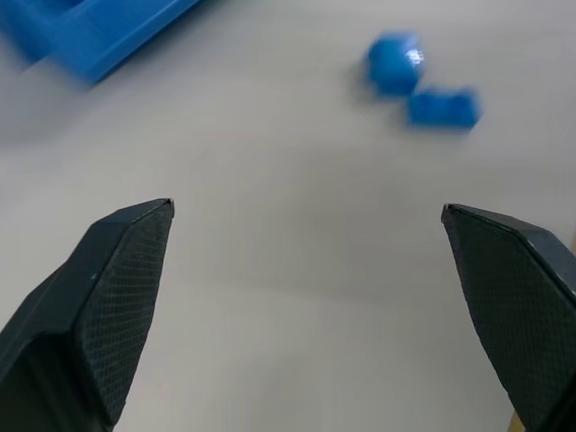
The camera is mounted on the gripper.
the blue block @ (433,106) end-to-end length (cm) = 3.2
